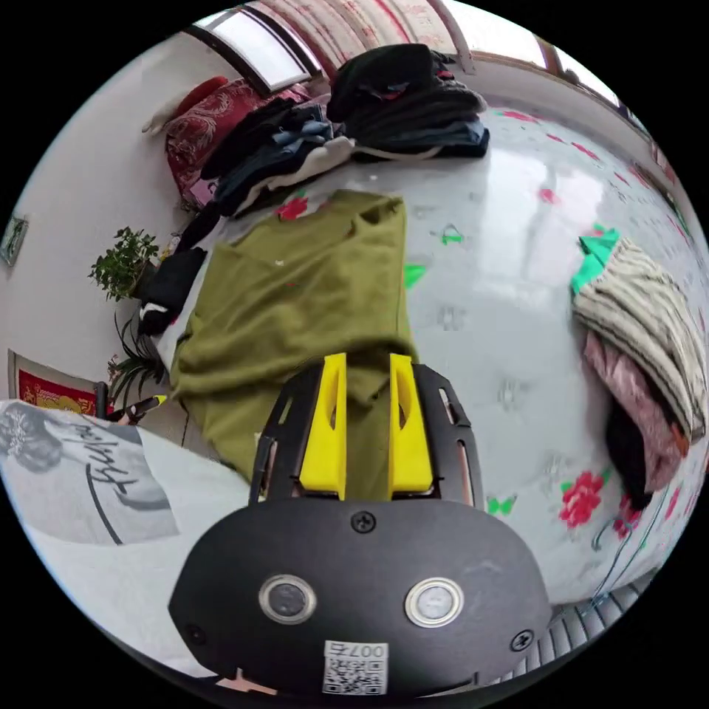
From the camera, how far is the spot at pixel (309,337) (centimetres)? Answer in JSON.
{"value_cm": 27.0}
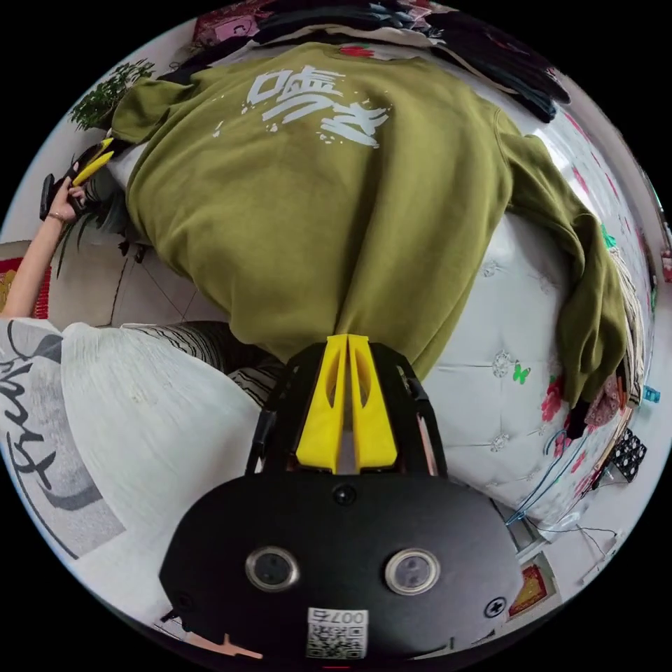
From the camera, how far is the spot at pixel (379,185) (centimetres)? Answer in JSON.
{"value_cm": 14.6}
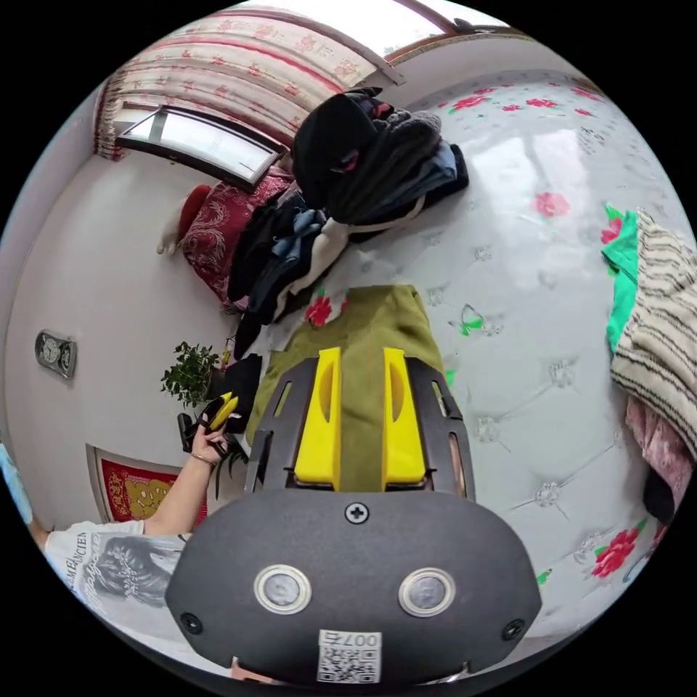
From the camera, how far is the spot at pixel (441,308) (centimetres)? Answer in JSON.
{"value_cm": 31.7}
